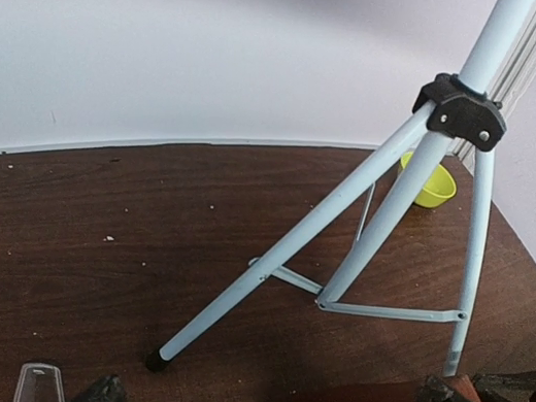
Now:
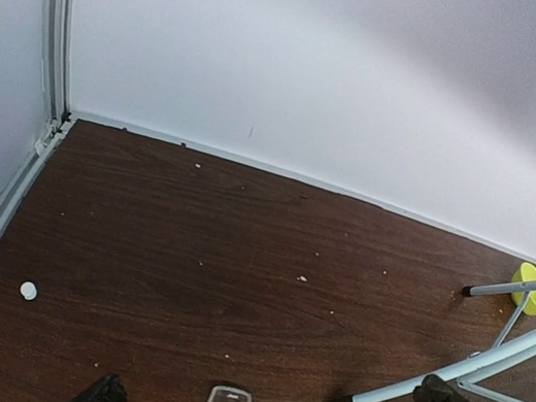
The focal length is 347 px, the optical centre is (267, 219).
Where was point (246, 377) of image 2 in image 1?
[55, 351]
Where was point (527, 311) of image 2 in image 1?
[425, 204]
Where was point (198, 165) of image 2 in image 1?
[11, 166]
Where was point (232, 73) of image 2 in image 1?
[11, 71]
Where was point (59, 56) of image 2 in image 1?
out of view
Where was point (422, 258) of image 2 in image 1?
[264, 180]
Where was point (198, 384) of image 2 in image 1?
[12, 367]
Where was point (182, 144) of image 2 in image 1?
[3, 152]
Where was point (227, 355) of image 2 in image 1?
[35, 332]
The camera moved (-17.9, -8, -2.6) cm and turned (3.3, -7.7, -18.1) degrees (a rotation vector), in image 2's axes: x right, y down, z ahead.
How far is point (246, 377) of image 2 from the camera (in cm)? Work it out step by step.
In image 1: (55, 351)
Lens distortion: too large to triangulate
Depth by eye ≈ 32.6 cm
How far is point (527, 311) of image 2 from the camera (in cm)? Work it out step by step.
In image 1: (425, 204)
Lens distortion: too large to triangulate
Depth by eye ≈ 52.7 cm
